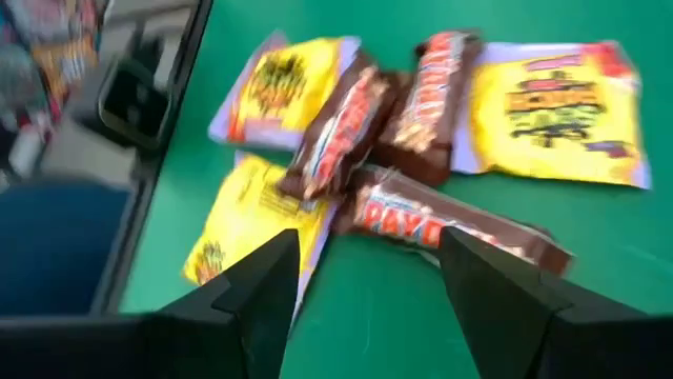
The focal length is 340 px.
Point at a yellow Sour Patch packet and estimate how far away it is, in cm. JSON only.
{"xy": [554, 103], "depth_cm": 16.4}
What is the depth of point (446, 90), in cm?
16.4
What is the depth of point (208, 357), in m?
0.049
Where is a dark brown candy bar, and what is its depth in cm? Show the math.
Pixel: (395, 208)
Edge pixels: (346, 197), (547, 235)
Apparent size = sqrt((547 - 346)**2 + (235 - 197)**2) = 205 px
Actual size ~ 8.4 cm
Distance = focal length * actual size / apparent size = 340 * 8.4 / 205 = 13.9 cm
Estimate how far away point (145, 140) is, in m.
0.222
